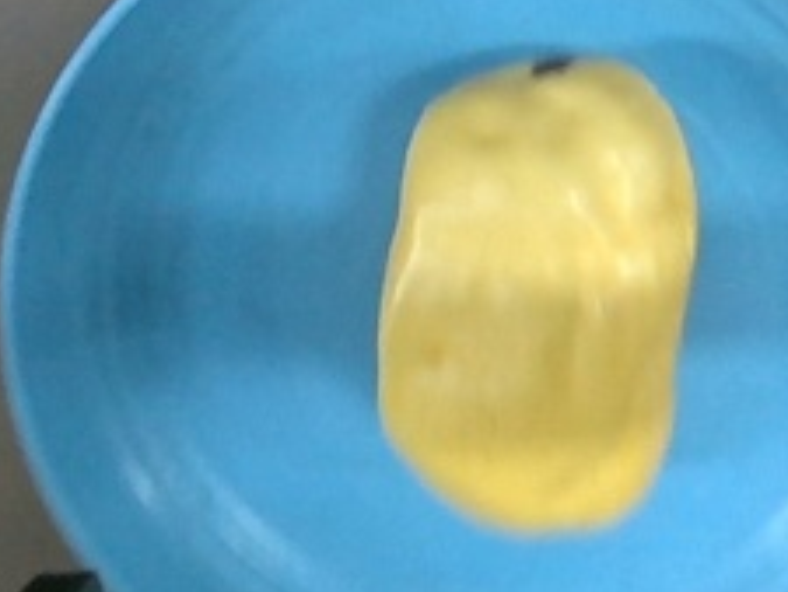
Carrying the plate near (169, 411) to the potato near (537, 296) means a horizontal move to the right in the frame.
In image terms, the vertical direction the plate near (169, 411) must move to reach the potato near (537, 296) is up.
